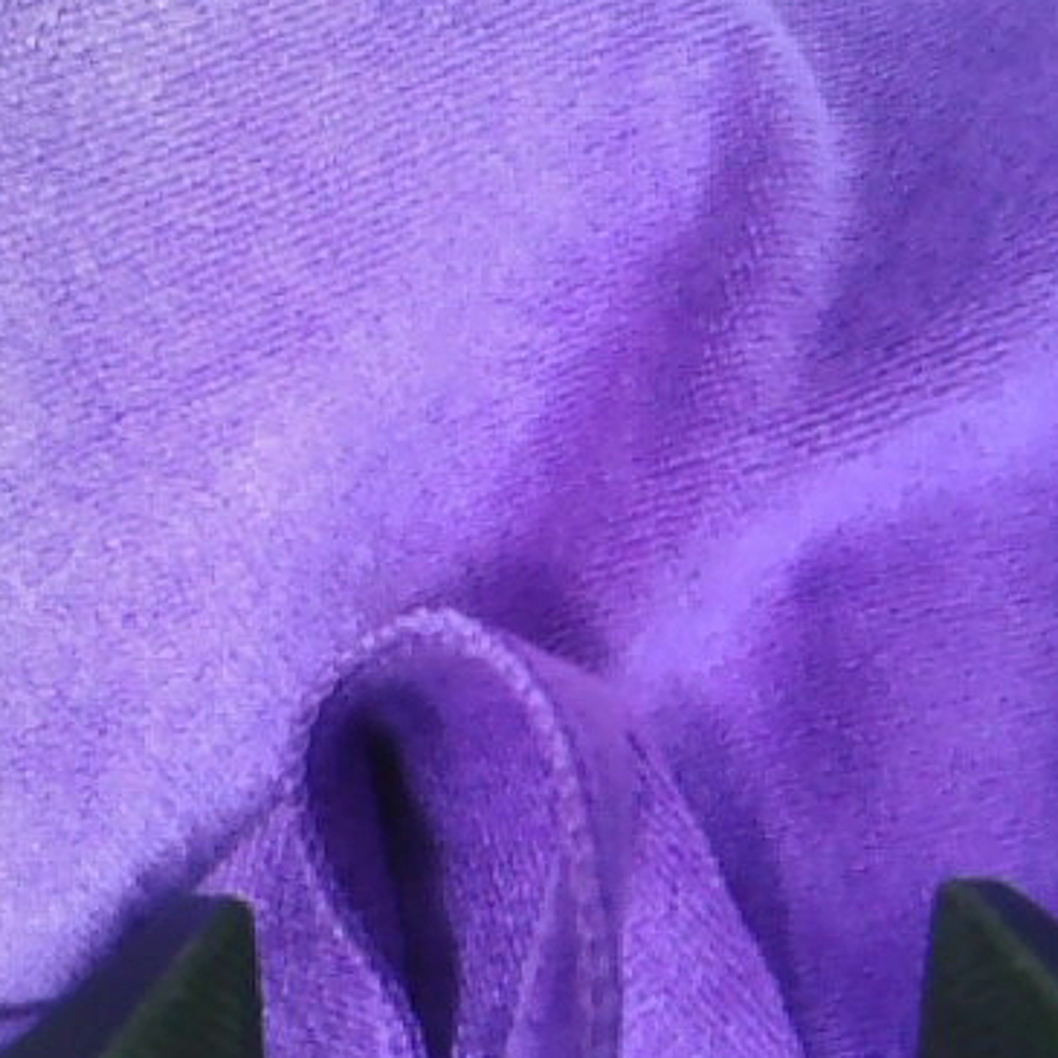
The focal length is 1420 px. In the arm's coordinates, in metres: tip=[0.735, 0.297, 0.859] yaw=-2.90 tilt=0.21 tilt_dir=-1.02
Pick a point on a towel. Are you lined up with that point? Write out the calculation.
Towel: pixel (575, 491)
Going straight down, the gripper lands at: (580, 989)
Error right in the picture ~ -0.004 m
Error up in the picture ~ 0.040 m
Picture right, in the arm's axes = (cos(yaw), sin(yaw)) = (cos(-2.90), sin(-2.90)) = (-0.971, -0.239)
Picture up, in the arm's axes = (-sin(yaw), cos(yaw)) = (0.239, -0.971)
Move = error right * picture right + error up * picture up = -0.004 * (-0.971, -0.239) + 0.040 * (0.239, -0.971) = (0.013, -0.038) m
Goal = tip + move = (0.735, 0.297) + (0.013, -0.038) = (0.748, 0.259) m
Distance to move = sqrt(0.013**2 + (-0.038)**2) = 0.040 m
Lined up (within 0.02 m)? 0.040 >= 0.02, so no
